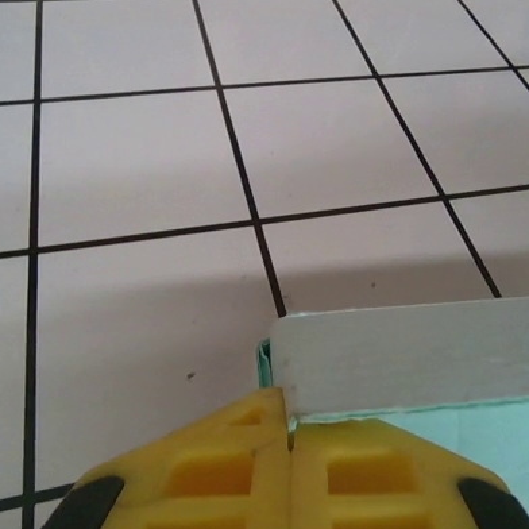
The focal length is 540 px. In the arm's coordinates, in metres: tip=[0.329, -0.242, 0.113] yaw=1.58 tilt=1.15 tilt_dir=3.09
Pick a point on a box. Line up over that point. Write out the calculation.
Box: pixel (497, 352)
Where the gripper would land: (286, 421)
Error right in the image ≈ 0.035 m
Error up in the image ≈ 0.009 m
Image right, in the arm's axes = (cos(yaw), sin(yaw)) = (cos(1.58), sin(1.58)) = (-0.009, 1.000)
Image up, in the arm's axes = (-sin(yaw), cos(yaw)) = (-1.000, -0.009)
Move = error right · image right + error up · image up = 0.035 · (-0.009, 1.000) + 0.009 · (-1.000, -0.009) = (-0.009, 0.035) m
Goal = tip + move = (0.329, -0.242) + (-0.009, 0.035) = (0.320, -0.207) m
Length of the move = √((-0.009)² + 0.035²) = 0.036 m
Lined up before the move (within 0.02 m)? 0.036 ≥ 0.02, so no
